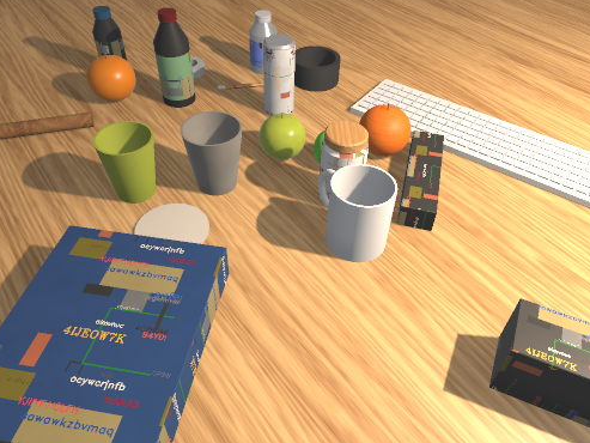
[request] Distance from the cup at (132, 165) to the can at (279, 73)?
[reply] 303 mm
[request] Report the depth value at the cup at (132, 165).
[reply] 678 mm
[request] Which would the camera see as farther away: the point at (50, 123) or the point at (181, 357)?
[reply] The point at (50, 123)
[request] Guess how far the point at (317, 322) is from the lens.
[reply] 598 mm
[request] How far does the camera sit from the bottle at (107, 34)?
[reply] 918 mm
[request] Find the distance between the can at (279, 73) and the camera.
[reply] 839 mm
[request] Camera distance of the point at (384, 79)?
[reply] 986 mm
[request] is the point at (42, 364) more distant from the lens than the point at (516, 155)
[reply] Nope
